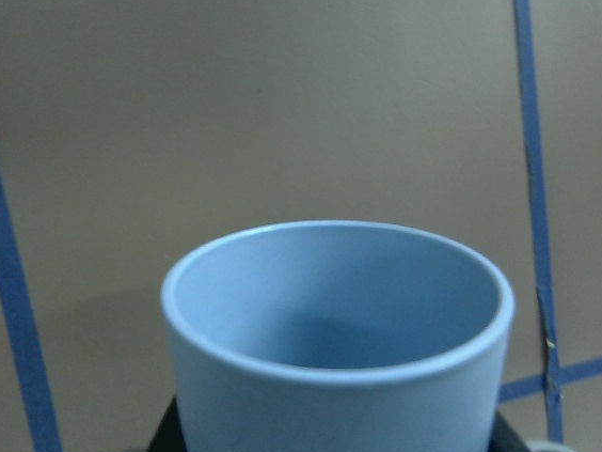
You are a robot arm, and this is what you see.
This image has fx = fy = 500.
estimated depth of the surface at (179, 360): 0.111 m.
3D distance between the surface at (179, 360) and the surface at (185, 121): 0.124 m.
Euclidean distance the surface at (437, 298) to the surface at (414, 125): 0.115 m.
the surface at (571, 95) depth: 0.265 m.
estimated depth of the surface at (346, 367): 0.152 m.
the surface at (52, 387)/the surface at (437, 298) closer to camera: The surface at (437, 298).
the surface at (414, 125) vs the surface at (185, 121) farther: The surface at (414, 125).
